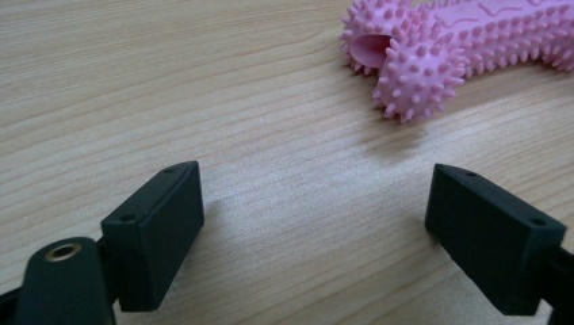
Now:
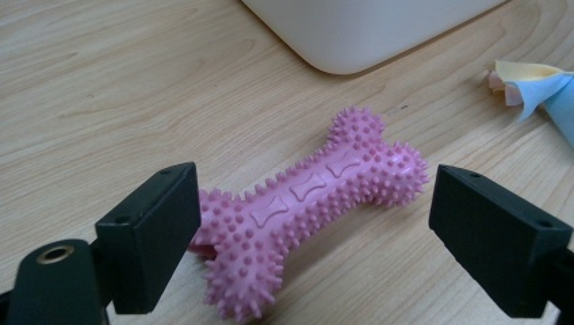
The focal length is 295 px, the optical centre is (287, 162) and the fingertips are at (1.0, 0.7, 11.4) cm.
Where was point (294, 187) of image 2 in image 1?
[485, 4]
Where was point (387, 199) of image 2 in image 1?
[569, 61]
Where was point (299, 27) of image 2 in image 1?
out of view
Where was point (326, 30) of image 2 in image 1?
out of view
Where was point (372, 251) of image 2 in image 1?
[541, 110]
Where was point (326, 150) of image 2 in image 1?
out of view
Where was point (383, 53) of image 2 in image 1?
out of view
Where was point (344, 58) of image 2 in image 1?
out of view
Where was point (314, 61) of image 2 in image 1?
out of view
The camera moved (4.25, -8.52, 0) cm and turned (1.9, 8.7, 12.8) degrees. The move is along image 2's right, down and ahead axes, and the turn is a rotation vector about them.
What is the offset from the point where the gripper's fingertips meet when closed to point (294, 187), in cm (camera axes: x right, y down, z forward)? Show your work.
In image 1: (485, 4)
Lens distortion: small
Without the rotation = (485, 4) rotated by (-1.9, -8.7, -12.8) degrees = (389, -4)
Parallax in y = -4 - 187 = -191 px
Pixels from centre = -4 - 162 = -166 px
Depth = (focal length * move down - pixels from centre * move ahead) / parallax = (295 * (-8.52) - (-166) * 0) / (-191) = (-2513.4 - 0) / (-191) = -2513.4 / (-191) = 13.2 cm
Right of the camera = (x - centre x) * depth / focal length = (294 - 287) * 13.2 / 295 = 0.3 cm
Down from the camera = (y - centre y) * depth / focal length = (187 - 162) * 13.2 / 295 = 1.1 cm
From the fingertips = (right, down, depth) - fingertips = (0.3, 1.1, 13.2) - (1.0, 0.7, 11.4) = (-0.7, 0.4, 1.8) cm
Between the fingers? no
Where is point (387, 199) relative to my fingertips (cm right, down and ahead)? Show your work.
In image 1: (569, 61)
Lens distortion: small
Without the rotation = (569, 61) rotated by (-1.9, -8.7, -12.8) degrees = (468, 35)
Parallax in y = 35 - 199 = -164 px
Pixels from centre = 35 - 162 = -127 px
Depth = (focal length * move down - pixels from centre * move ahead) / parallax = (295 * (-8.52) - (-127) * 0) / (-164) = (-2513.4 - 0) / (-164) = -2513.4 / (-164) = 15.3 cm
Right of the camera = (x - centre x) * depth / focal length = (387 - 287) * 15.3 / 295 = 5.2 cm
Down from the camera = (y - centre y) * depth / focal length = (199 - 162) * 15.3 / 295 = 1.9 cm
From the fingertips = (right, down, depth) - fingertips = (5.2, 1.9, 15.3) - (1.0, 0.7, 11.4) = (4.2, 1.2, 3.9) cm
Between the fingers? no
